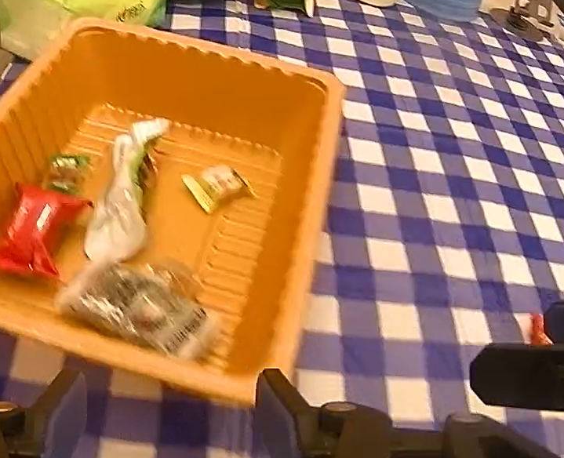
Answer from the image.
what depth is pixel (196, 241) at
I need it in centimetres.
37.7
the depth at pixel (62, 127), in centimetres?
39.8
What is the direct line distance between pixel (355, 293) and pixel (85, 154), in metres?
0.215
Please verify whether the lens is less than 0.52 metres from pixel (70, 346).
yes
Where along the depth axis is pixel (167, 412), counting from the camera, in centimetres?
29.6
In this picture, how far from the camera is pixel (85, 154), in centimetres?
40.8
